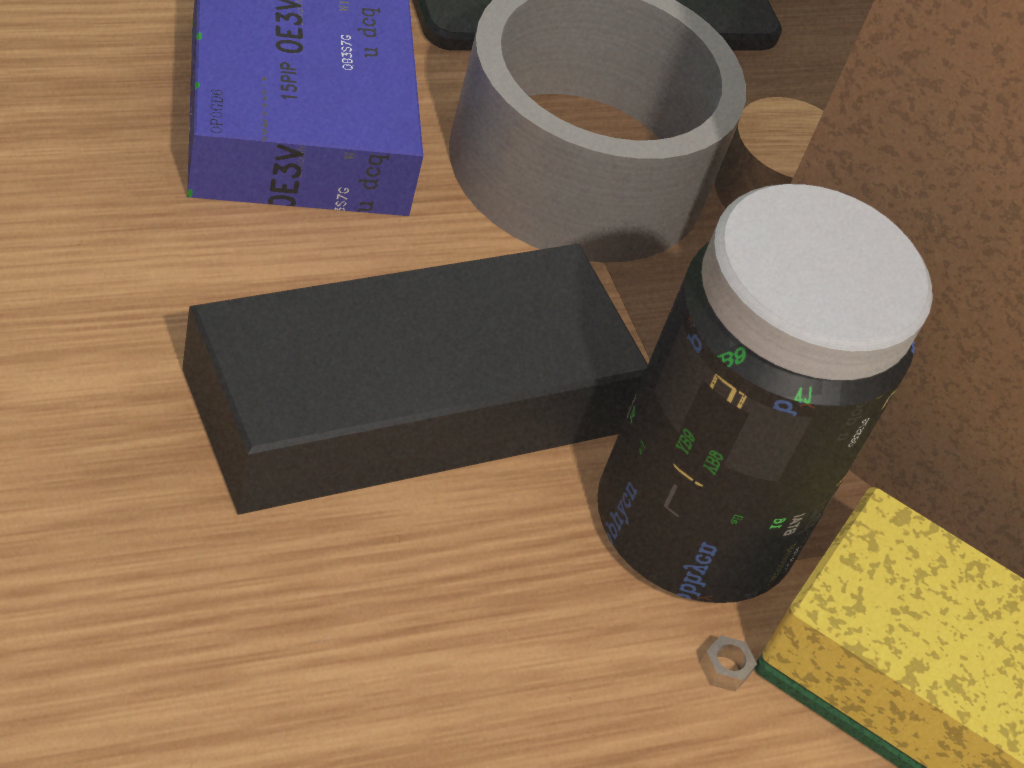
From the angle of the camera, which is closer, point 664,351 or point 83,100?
point 664,351

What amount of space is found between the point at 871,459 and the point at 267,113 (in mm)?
220

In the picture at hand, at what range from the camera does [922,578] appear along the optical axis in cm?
49.3

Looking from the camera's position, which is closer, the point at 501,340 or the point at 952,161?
the point at 952,161

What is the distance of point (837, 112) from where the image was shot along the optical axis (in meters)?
0.493

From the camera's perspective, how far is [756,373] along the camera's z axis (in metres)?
0.440

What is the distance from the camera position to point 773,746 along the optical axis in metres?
0.489

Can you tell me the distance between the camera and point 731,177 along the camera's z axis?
620 mm

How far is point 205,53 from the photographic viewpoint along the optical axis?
1.896ft

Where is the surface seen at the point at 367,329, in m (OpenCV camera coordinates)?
(-0.042, -0.016, 0.513)

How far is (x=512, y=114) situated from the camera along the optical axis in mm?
565

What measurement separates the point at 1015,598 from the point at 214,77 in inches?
11.61

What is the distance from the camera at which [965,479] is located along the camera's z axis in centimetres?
53.1

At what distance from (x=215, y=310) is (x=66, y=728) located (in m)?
0.126

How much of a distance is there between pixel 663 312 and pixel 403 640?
160 millimetres

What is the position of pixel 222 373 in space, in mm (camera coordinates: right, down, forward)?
(-80, -3, 492)

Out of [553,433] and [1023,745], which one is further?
[553,433]

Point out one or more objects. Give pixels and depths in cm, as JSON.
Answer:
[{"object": "nut", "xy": [733, 653], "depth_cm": 50.2}, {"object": "block", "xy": [408, 374], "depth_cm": 50.6}]
